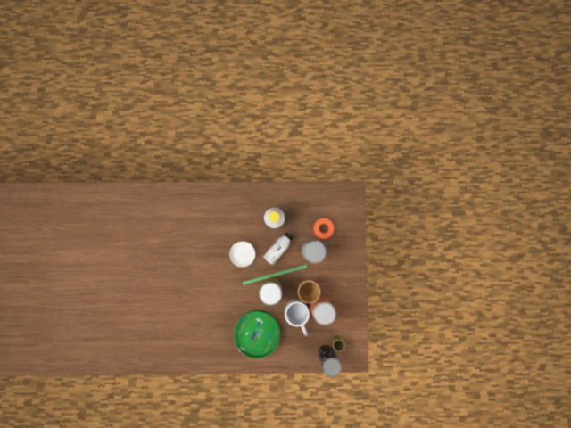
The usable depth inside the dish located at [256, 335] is 25 millimeters.
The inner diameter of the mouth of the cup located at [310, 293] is 62 millimeters.
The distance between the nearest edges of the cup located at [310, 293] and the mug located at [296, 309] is 11 millimeters.
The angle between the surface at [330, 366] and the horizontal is 1 deg.
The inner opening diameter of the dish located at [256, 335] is 141 millimeters.
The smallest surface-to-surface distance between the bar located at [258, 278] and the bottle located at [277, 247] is 28 millimeters.
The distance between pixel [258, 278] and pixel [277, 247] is 122 millimeters.
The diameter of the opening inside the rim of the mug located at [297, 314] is 66 millimeters.
